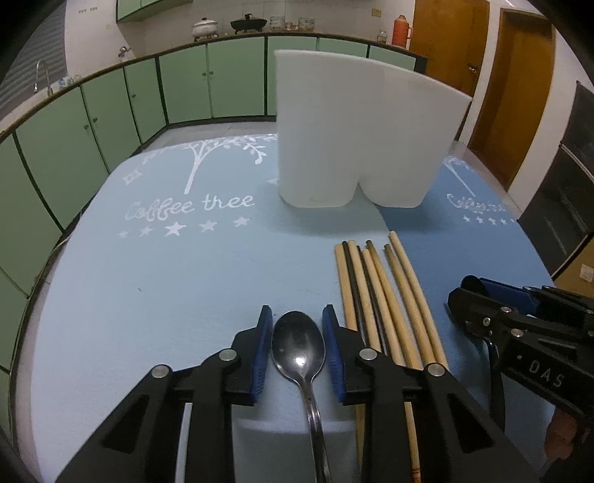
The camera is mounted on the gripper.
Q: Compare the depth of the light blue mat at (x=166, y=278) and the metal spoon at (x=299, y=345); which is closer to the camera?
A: the metal spoon
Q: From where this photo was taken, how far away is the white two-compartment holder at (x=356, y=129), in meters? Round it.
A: 0.13 meters
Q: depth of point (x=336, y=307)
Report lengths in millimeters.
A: 132 millimeters
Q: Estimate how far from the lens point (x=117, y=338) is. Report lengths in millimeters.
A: 105 millimeters
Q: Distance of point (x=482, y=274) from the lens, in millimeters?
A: 150 millimeters
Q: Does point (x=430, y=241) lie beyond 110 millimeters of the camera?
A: yes
